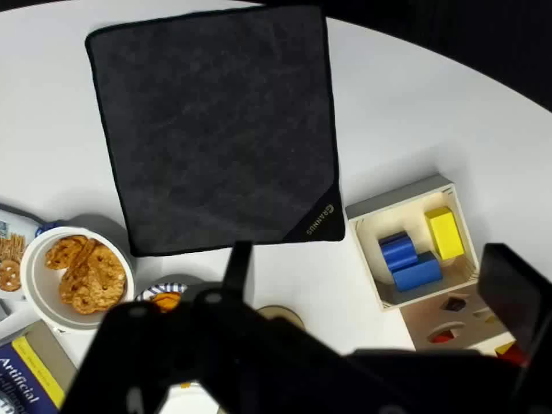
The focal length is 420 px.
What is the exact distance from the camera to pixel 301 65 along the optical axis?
0.534 meters

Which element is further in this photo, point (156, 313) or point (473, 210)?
point (473, 210)

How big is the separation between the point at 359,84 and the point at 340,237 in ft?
0.674

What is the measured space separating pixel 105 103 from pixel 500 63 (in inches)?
41.74

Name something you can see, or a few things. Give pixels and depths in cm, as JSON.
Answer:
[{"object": "whole towel", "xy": [214, 127], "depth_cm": 56.3}]

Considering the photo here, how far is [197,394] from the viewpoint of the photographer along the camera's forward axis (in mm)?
673

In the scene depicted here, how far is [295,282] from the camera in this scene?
0.609 meters

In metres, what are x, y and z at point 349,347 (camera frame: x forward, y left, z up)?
(0.628, -0.110, -0.210)

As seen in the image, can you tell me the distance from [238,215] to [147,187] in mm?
134

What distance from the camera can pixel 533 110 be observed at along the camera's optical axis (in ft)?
1.694

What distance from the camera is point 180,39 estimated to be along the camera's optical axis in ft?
1.773

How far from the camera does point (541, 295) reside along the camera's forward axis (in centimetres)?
12.2

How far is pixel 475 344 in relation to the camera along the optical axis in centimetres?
46.5

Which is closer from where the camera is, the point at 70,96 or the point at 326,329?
the point at 70,96

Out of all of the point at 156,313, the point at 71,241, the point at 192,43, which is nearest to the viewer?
the point at 156,313

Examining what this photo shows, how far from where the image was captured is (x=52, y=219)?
2.038ft

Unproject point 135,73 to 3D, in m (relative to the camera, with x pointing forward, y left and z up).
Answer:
(0.556, 0.183, 0.175)

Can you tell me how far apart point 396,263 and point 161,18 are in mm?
434
